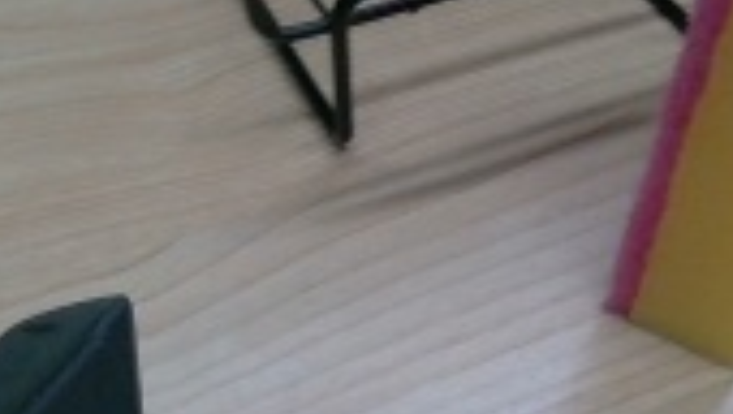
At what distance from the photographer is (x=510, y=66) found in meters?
0.250

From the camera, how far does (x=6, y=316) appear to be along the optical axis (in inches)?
7.64

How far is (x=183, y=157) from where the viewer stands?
8.90 inches

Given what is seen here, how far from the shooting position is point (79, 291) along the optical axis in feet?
0.653

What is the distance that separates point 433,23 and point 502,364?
111mm

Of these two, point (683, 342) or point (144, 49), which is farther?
point (144, 49)

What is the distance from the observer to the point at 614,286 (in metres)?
0.190

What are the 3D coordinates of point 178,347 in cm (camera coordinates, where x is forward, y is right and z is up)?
(18.9, -3.8, -2.9)

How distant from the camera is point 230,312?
7.68 inches

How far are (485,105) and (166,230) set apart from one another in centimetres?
8.6

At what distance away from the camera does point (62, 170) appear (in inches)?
8.77

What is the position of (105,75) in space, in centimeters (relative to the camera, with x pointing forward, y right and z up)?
(24.6, -6.6, 3.3)

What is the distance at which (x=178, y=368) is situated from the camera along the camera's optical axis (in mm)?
186

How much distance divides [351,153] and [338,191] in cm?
1.3

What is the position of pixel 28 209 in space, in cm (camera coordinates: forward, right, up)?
(21.4, -7.6, -0.1)

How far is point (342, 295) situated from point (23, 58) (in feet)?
0.370

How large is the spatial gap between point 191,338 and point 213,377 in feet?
0.034

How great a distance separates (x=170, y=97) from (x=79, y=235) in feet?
0.157

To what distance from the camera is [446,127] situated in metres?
0.234
